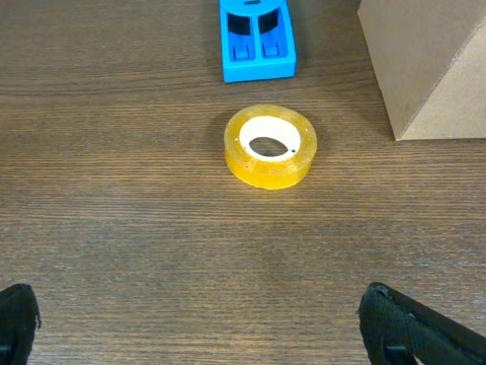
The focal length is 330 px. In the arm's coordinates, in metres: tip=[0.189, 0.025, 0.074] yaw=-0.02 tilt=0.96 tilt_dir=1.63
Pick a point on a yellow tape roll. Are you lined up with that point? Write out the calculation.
Yellow tape roll: at (272, 122)
Spot straight below the gripper: (219, 328)
Error right in the picture ≈ 0.037 m
Error up in the picture ≈ 0.120 m
Picture right, in the arm's axes = (cos(yaw), sin(yaw)) = (cos(-0.02), sin(-0.02)) = (1.000, -0.020)
Picture up, in the arm's axes = (-sin(yaw), cos(yaw)) = (0.020, 1.000)
Move = error right * picture right + error up * picture up = 0.037 * (1.000, -0.020) + 0.120 * (0.020, 1.000) = (0.039, 0.119) m
Goal = tip + move = (0.189, 0.025) + (0.039, 0.119) = (0.228, 0.144) m
Distance to move = sqrt(0.039^2 + 0.119^2) = 0.125 m
Lined up (within 0.02 m)? 0.125 >= 0.02, so no
